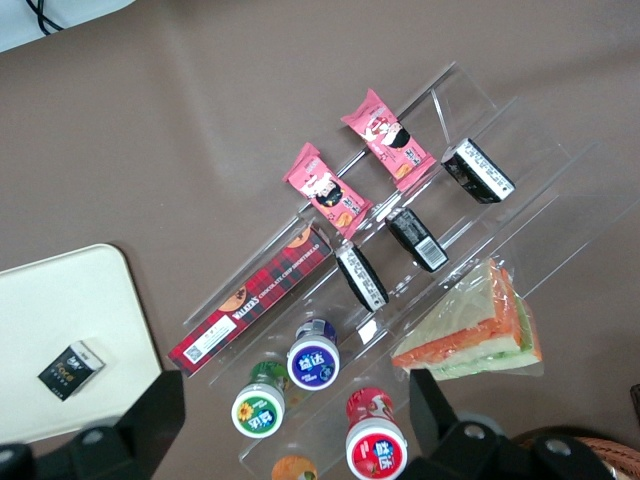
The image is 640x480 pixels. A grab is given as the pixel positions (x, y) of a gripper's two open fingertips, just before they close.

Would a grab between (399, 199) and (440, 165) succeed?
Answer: No

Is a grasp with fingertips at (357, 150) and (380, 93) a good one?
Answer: Yes

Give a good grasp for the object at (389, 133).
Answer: [[365, 161], [405, 125]]

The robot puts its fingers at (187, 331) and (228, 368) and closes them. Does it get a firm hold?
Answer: No

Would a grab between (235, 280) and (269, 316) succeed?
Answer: Yes

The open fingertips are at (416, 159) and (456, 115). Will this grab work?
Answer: No

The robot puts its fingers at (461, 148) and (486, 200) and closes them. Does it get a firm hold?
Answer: No

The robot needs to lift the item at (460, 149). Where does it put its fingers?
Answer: [[453, 195], [494, 153]]

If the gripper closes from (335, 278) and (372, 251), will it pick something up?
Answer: Yes

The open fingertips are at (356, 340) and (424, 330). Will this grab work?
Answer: No

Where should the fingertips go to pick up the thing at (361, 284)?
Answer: [[340, 286], [378, 262]]

